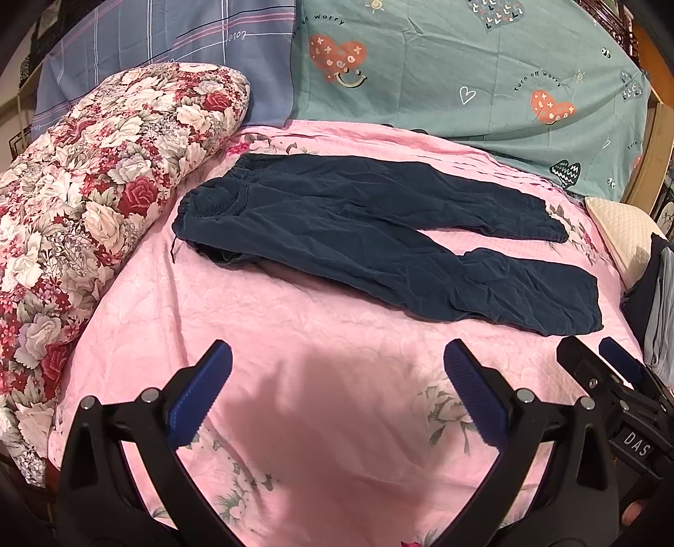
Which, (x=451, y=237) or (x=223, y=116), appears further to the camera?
(x=223, y=116)

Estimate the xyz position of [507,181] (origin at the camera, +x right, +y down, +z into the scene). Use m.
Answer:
(0.417, -0.211, 0.507)

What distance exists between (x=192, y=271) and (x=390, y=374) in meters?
0.236

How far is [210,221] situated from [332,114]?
20.67 inches

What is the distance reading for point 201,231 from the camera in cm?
22.5

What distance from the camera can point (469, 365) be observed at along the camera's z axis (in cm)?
8.5

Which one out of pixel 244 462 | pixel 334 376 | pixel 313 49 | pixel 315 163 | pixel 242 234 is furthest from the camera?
pixel 313 49

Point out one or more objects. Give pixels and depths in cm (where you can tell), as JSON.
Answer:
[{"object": "cream pillow", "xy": [624, 236]}, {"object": "floral bolster", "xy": [84, 211]}, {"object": "pink bedspread", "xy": [295, 379], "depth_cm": 19.5}]

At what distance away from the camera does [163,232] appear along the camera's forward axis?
1.009ft

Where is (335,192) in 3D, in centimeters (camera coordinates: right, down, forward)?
(-0.2, -10.4, 35.2)

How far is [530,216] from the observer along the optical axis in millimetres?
405

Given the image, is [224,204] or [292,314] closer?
[292,314]

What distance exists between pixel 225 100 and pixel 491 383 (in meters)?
0.587

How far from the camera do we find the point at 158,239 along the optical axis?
299mm

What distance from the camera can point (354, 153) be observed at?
19.67 inches

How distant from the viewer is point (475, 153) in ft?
1.717

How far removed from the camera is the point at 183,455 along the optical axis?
0.130 m

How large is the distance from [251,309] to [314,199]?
6.69 inches
